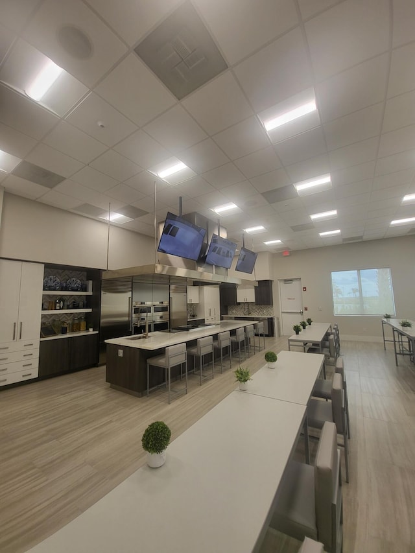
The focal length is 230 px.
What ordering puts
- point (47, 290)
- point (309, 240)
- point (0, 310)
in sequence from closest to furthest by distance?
point (0, 310)
point (47, 290)
point (309, 240)

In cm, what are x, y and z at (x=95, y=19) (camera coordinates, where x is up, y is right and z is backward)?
(188, -82, -166)

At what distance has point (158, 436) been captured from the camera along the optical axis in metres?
1.15

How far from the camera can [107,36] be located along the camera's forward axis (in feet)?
5.77

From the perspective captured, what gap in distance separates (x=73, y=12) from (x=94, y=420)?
402 cm

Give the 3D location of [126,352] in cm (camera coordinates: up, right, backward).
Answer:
(-129, -137, -385)

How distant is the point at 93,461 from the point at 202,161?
378 centimetres

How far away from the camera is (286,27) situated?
171 centimetres

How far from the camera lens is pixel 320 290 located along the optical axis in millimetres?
8734

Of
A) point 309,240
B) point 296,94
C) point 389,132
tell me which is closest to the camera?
point 296,94

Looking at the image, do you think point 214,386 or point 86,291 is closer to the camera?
point 214,386

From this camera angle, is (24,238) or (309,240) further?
(309,240)

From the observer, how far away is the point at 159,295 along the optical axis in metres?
6.72

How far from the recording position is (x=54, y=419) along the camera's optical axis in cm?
299

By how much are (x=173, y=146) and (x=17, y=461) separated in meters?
3.86

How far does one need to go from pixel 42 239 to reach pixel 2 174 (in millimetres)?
1342

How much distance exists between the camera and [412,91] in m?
2.27

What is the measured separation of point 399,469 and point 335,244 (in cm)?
756

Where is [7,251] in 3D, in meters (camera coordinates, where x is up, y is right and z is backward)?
(0.45, -3.62, -4.11)

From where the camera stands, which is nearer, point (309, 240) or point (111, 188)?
point (111, 188)

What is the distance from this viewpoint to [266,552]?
1427 mm

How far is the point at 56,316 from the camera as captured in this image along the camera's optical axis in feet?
17.2

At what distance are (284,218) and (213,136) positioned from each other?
3.42 meters
